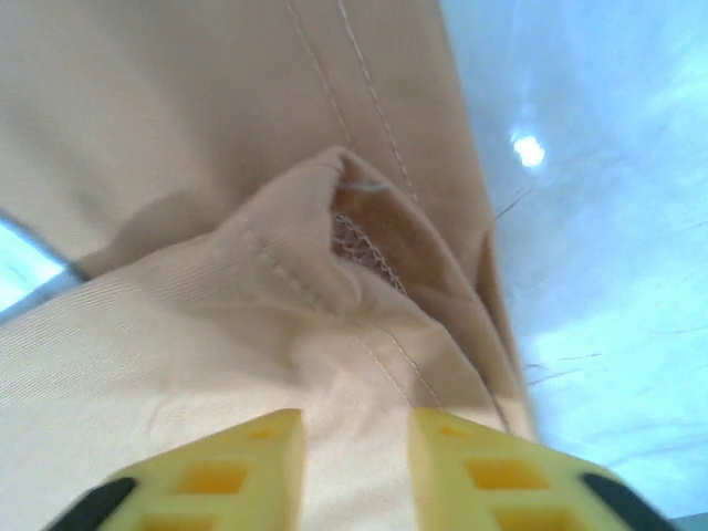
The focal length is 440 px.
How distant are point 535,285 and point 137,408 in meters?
0.099

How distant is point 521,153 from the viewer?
7.4 centimetres

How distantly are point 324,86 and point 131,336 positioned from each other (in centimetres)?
6.7

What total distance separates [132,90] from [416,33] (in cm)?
4.4

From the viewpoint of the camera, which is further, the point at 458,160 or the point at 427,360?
the point at 427,360

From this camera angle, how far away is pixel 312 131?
7.1cm

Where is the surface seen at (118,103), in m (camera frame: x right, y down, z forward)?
(-0.036, -0.026, 0.068)

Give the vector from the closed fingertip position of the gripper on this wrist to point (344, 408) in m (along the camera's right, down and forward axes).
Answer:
(-0.003, -0.001, 0.013)

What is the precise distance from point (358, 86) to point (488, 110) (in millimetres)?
21

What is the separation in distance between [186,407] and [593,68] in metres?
0.110

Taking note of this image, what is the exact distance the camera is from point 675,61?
6.7 centimetres

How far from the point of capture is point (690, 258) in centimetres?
8.8

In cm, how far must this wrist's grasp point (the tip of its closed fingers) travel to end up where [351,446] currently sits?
2.5

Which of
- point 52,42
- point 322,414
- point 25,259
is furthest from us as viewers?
point 322,414

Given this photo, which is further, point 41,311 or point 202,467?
point 41,311

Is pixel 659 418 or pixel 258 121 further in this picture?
pixel 659 418

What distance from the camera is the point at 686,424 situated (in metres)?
0.119

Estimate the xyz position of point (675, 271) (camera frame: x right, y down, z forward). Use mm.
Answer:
(68, 1, 90)

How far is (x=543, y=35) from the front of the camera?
6.4cm

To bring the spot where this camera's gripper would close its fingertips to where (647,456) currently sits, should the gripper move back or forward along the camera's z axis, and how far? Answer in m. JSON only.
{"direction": "forward", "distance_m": 0.035}

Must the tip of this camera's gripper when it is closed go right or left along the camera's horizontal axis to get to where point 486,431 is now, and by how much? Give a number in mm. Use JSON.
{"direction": "right", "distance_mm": 23}

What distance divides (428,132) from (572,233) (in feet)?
0.119

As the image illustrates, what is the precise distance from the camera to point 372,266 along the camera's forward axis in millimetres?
84

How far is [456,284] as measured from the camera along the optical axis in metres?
0.085

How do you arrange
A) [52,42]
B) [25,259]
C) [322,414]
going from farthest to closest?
[322,414], [25,259], [52,42]

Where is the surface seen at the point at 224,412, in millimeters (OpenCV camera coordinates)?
(-31, 36, 108)

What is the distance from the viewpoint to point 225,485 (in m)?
0.072
